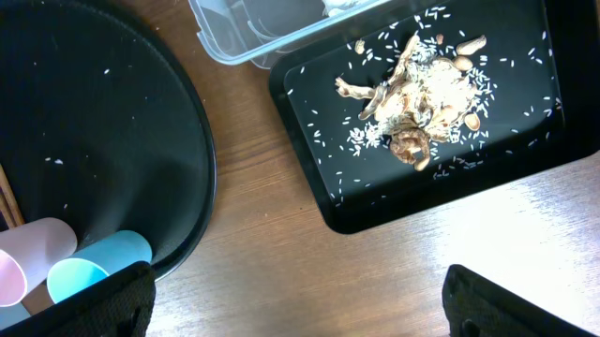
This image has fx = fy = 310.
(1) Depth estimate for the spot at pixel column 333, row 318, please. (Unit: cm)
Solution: 39.7 cm
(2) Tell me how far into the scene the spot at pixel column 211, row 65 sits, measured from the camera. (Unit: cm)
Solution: 31.9 cm
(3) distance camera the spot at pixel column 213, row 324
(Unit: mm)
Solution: 417 mm
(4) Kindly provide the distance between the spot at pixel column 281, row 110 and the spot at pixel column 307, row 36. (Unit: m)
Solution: 0.112 m
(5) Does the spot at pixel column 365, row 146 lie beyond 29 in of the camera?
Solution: nope
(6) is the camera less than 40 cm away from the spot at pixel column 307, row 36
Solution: yep
